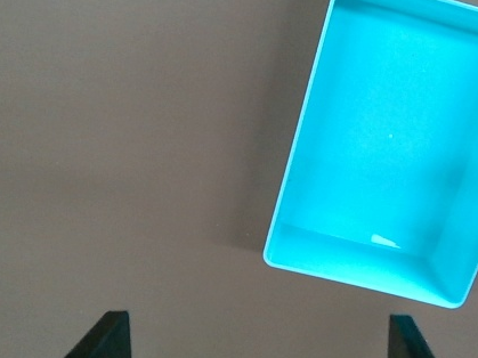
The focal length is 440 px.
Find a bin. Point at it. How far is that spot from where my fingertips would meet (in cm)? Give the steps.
Where the fingertips would meet: at (263, 324), depth: about 16.4 cm
Bin: at (416, 162), depth: about 56.5 cm
Forward = object depth - fingertip depth = 56.5 - 16.4 = 40.1 cm
Right of the fingertips: about 17.0 cm
Down from the fingertips: about -6.1 cm
Total distance = sqrt(forward^2 + right^2 + down^2) = sqrt(40.1^2 + 17.0^2 + (-6.1)^2) = 44.0 cm
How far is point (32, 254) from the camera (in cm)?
60.8
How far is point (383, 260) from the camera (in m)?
0.561
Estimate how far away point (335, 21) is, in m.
0.518
